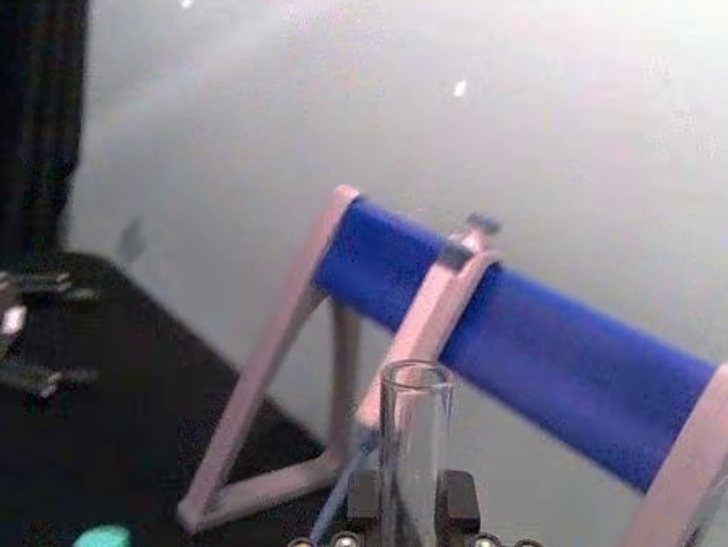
Which lies at a shorter distance from the camera: the spot at [473, 407] or the spot at [33, 227]? Answer: The spot at [473, 407].
Is the spot at [558, 165] more than 60 centimetres from where the picture was taken? Write 1 for yes and 0 for no. Answer: 0
Guess how far the spot at [533, 491] is from the lens. Answer: Approx. 47.5 centimetres.
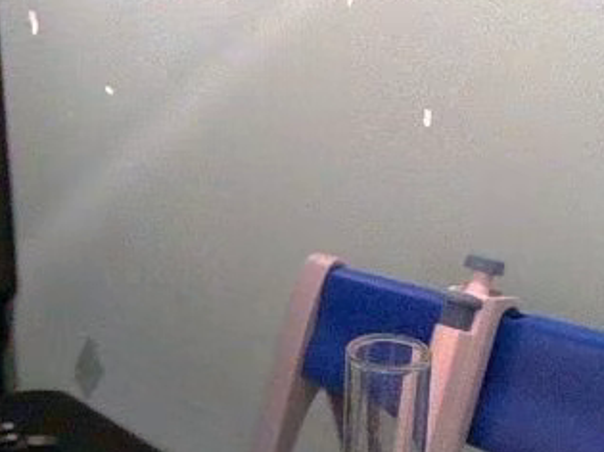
Which lies at a shorter distance from the camera: the spot at [432, 315] or the spot at [284, 66]? Answer: The spot at [432, 315].
Is the spot at [436, 89] more than 99 centimetres from where the picture was taken? Write 1 for yes and 0 for no. Answer: 0
Guess how far the spot at [219, 96] is from the lens. Answer: Approx. 68.8 centimetres.
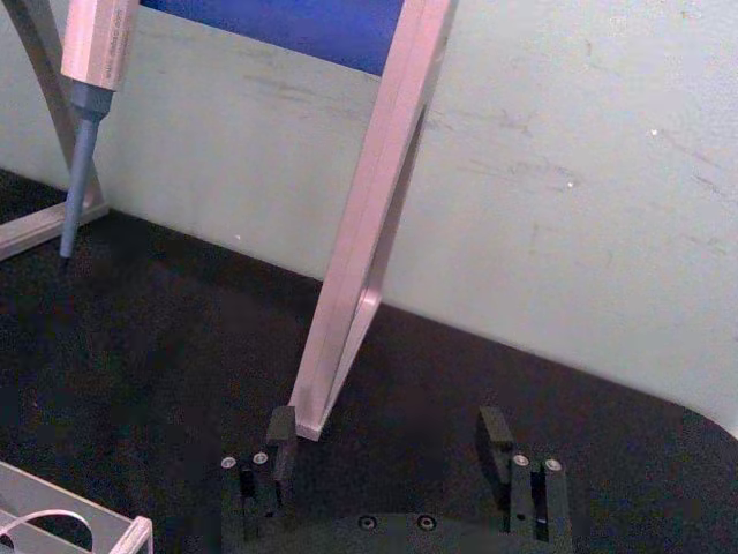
Which lies at a shorter distance from the camera: the spot at [276, 287] or the spot at [32, 465]? Answer: The spot at [32, 465].
Is the spot at [209, 405] more than 60 centimetres from where the picture was taken? Write 1 for yes and 0 for no. Answer: 0
Guess how far the spot at [662, 458] is from the lens. Answer: Approx. 34.0 centimetres.
